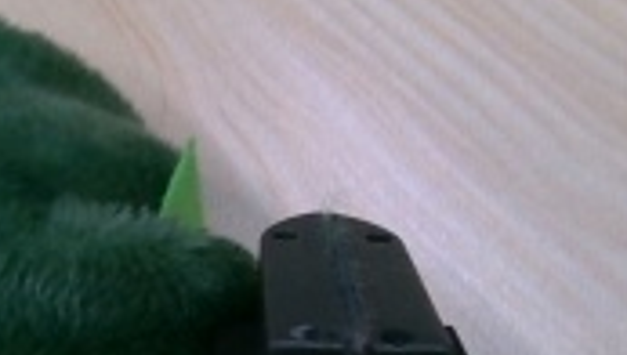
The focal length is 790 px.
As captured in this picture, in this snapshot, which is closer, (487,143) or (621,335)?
(621,335)

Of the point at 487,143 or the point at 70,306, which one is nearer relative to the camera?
the point at 70,306

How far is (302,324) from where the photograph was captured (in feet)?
0.26

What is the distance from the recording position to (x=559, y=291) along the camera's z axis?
136mm

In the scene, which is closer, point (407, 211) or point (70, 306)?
point (70, 306)

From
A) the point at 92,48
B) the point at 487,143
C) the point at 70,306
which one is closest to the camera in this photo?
the point at 70,306

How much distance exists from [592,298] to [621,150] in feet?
0.10

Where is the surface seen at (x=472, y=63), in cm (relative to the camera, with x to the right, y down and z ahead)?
(3.2, -2.3, 16.4)

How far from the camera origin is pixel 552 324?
0.13 meters

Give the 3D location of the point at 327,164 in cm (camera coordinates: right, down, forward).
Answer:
(0.2, -0.2, 15.3)

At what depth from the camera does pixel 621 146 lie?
15.0 centimetres

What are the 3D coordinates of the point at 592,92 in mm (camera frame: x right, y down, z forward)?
(53, -16, 157)

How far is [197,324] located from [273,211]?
5.9 cm

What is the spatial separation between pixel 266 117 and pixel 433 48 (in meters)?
0.04

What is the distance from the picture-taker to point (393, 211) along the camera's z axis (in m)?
0.15

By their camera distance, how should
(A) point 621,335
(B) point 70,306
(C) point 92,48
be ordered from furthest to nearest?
(C) point 92,48 → (A) point 621,335 → (B) point 70,306

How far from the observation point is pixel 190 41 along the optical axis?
0.568 ft

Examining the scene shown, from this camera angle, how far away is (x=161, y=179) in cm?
11.2

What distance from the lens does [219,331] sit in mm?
91

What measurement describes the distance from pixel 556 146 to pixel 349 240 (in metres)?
0.07

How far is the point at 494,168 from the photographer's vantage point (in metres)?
0.15

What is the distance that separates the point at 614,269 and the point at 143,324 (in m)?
0.09

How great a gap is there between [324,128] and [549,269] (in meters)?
0.05
